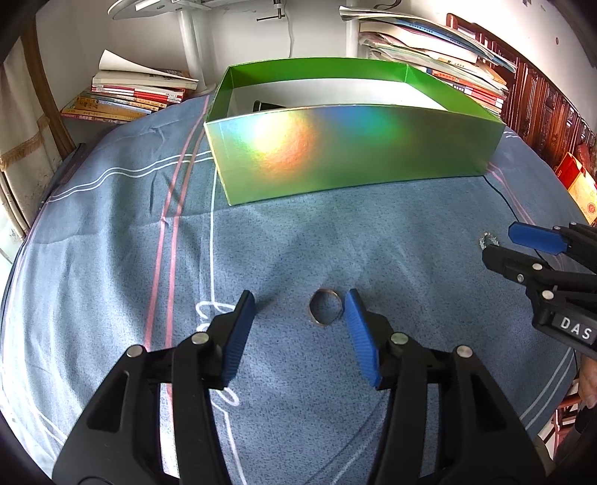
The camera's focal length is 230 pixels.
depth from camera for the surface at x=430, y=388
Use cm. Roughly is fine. 9
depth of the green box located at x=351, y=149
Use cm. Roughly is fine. 15
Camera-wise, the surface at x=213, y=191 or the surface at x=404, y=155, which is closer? surface at x=404, y=155
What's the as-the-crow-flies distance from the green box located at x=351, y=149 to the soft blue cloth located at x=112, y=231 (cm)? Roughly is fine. 22
